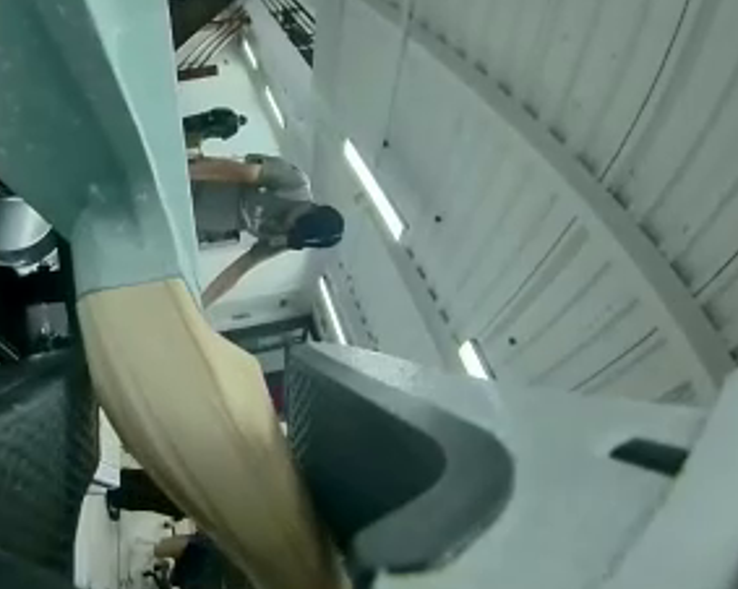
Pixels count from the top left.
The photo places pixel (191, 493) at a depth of 0.08 meters.
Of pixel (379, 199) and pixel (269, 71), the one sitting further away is pixel (269, 71).
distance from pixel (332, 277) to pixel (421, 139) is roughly 2.43 meters
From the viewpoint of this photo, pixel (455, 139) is 2.93 meters away.
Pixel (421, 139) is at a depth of 3.29 meters.
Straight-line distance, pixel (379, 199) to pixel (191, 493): 3.61 meters.
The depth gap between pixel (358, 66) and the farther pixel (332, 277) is 1.65 meters.
